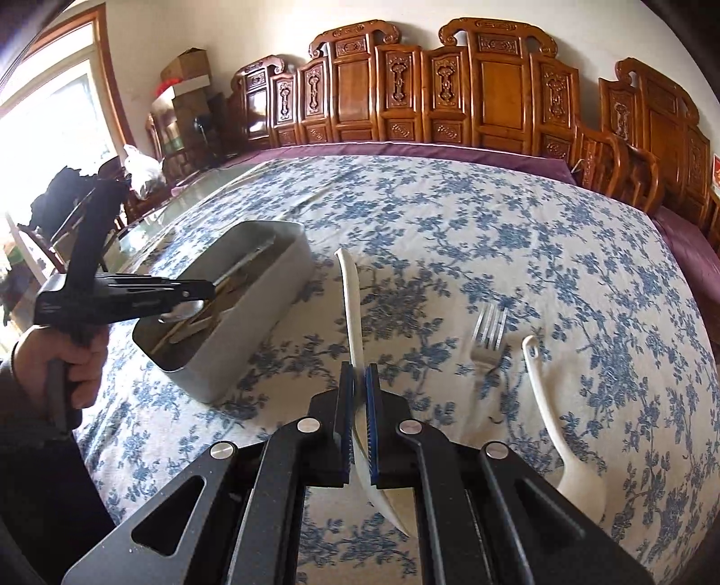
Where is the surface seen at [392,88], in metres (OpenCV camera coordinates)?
(0.158, -0.992, 0.991)

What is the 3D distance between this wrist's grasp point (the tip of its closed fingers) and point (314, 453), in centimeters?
6.0

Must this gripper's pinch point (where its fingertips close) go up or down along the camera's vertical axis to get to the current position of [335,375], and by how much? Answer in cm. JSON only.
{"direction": "down", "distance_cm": 2.2}

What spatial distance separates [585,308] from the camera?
21.8 cm

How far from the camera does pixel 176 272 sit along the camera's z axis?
1.267 feet

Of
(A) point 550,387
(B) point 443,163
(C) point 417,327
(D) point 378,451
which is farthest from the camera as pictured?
(B) point 443,163

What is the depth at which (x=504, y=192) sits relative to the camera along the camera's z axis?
1.329ft

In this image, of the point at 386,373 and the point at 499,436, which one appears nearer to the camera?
the point at 499,436

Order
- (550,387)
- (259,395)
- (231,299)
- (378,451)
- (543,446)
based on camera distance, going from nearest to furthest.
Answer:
(378,451) → (543,446) → (550,387) → (259,395) → (231,299)

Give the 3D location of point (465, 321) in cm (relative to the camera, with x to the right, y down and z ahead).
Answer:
(9.6, 1.6, 23.7)

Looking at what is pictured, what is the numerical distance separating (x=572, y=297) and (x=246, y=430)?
337 millimetres

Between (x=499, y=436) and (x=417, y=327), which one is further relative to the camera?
(x=417, y=327)

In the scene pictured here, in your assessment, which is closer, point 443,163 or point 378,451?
point 378,451

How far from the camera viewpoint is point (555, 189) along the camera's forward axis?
1.342 ft

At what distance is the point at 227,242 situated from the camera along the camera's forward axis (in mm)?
323

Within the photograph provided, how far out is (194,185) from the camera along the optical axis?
0.79 meters

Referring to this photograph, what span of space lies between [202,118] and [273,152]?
2.059 ft

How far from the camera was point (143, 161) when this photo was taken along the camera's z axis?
4.303ft

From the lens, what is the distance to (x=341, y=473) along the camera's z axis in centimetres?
6.6

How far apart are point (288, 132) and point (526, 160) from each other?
128.0 cm

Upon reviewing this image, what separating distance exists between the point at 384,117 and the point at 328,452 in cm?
138.0

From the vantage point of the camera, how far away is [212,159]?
1.48m

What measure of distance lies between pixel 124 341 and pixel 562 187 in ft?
2.66

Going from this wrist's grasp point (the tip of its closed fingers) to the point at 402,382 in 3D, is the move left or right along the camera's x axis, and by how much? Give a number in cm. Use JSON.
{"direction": "right", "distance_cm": 3.3}

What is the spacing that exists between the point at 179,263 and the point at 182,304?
0.773 ft

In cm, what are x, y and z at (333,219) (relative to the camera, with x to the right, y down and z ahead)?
(-3.7, -12.6, 40.1)

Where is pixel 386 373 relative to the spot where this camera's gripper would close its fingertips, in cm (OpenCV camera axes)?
(2.1, 1.9, 8.5)
